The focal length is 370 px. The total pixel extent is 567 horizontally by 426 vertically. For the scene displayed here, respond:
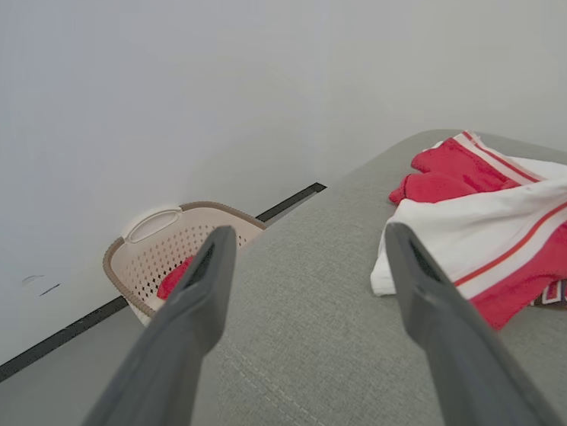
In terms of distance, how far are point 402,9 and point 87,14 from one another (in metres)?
0.535

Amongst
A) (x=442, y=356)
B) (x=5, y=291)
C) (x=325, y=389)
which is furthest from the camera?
(x=5, y=291)

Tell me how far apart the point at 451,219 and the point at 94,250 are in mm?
685

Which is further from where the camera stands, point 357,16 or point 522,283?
point 357,16

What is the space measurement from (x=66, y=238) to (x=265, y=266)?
53.1 cm

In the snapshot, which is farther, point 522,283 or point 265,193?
point 265,193

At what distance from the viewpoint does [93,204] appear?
70.1 cm

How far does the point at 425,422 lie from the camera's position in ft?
0.720

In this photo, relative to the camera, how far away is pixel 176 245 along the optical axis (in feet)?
2.678

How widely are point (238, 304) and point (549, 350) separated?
215 mm

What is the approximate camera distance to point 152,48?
0.623m

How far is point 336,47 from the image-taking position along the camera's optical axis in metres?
0.816

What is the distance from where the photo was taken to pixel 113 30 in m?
0.574

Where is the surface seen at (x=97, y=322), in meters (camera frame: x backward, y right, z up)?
(-0.855, -0.398, -0.232)

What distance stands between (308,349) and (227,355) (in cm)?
5.5

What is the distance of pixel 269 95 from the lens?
82.5 centimetres

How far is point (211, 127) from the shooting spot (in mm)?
773

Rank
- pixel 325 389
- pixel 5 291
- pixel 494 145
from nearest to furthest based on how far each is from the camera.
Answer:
pixel 325 389, pixel 494 145, pixel 5 291

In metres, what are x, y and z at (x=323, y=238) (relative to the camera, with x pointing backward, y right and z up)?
(-0.343, 0.036, -0.023)

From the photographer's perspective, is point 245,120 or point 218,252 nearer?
point 218,252

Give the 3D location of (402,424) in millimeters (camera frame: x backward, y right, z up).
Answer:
(-221, 68, -121)

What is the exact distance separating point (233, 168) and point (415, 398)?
69.9 centimetres

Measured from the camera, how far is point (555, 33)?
1.706 feet
